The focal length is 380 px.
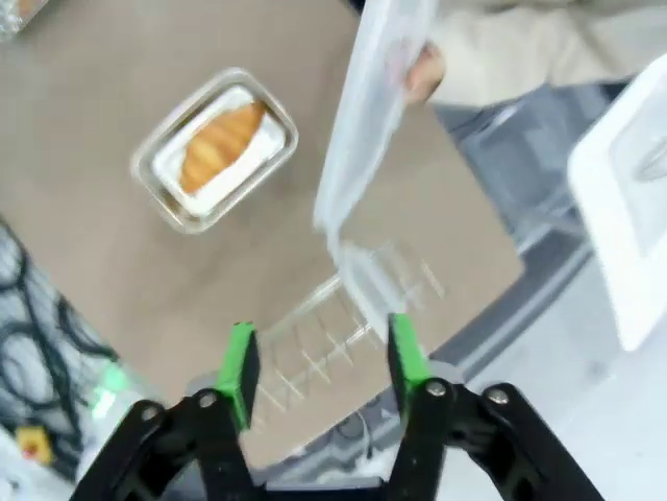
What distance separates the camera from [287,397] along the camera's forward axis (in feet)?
1.90

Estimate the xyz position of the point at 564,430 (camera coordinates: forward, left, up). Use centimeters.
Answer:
(114.9, -87.8, -65.4)

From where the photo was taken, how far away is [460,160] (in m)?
0.53

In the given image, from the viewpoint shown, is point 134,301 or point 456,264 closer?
point 134,301

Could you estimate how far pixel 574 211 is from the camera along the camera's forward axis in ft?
5.07

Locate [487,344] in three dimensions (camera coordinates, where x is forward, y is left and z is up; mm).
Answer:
(1723, -752, -424)

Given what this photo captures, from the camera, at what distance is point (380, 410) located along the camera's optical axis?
172.6 centimetres

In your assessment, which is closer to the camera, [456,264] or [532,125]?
[456,264]

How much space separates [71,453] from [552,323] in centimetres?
193.0

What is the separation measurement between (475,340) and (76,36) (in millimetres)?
1834

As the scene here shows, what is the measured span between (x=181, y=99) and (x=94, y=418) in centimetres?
60.4

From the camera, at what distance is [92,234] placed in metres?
0.46

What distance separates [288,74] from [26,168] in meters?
0.41

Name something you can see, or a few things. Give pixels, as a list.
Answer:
- clear lid [365,125]

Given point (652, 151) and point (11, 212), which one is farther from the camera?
point (652, 151)

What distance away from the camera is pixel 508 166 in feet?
4.86

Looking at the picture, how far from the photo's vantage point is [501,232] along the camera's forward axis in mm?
571

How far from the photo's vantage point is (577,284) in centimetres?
163.8
